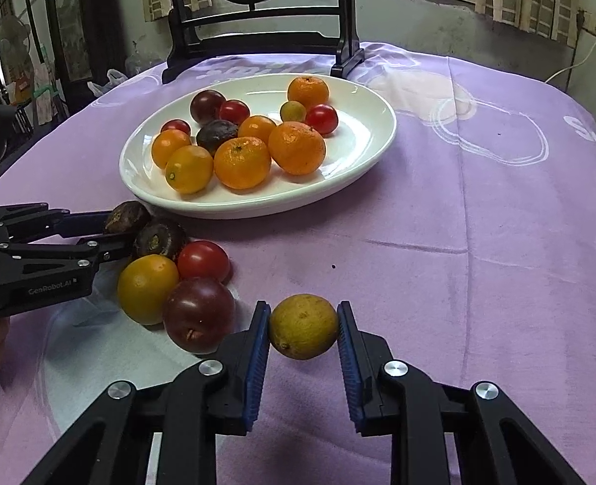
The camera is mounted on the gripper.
Tell me how far into the scene the small yellow-green fruit @ [303, 326] sits, measured from the camera. Give it in centimeters. A rough figure will do. Answer in JSON.
=> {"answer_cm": 11}
Measure how much further back the purple cloth @ [526, 243] is relative to the spot at pixel [176, 364]. Give it in centimeters. A rough figure will do. Answer in JSON.
=> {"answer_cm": 3}
The spot at pixel [88, 335] — depth? Give it in centimeters. A rough figure will do. Answer in JSON.
=> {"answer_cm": 16}
which is nearer, the spot at pixel [374, 23] or the spot at pixel [476, 34]
Answer in JSON.
=> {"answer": "spot at pixel [476, 34]"}
What's the depth of the spot at pixel [100, 326] in this frame? Give it in centimeters. A rough figure will do. Answer in JSON.
=> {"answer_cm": 16}
Identify whichever of the spot at pixel [497, 371] and the spot at pixel [492, 138] lies farther from the camera. Answer in JSON.
=> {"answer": "spot at pixel [492, 138]"}
Estimate how far the purple cloth @ [526, 243] lies from the small yellow-green fruit @ [303, 326] in the physical scene. Give it in centimeters. A rough figure will do. Answer in JSON.
=> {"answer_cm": 18}
